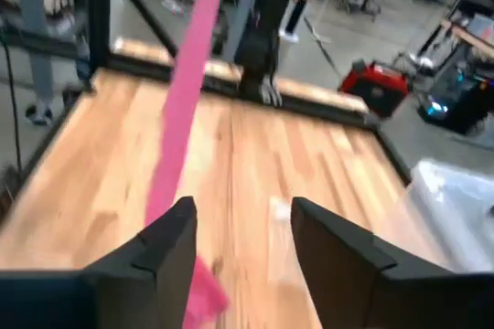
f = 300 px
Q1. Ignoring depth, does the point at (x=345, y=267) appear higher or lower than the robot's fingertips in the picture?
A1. lower

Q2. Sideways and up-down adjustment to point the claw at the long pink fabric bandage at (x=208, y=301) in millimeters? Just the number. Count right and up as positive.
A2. [-24, -237]

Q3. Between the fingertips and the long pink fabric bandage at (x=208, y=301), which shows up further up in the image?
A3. the fingertips

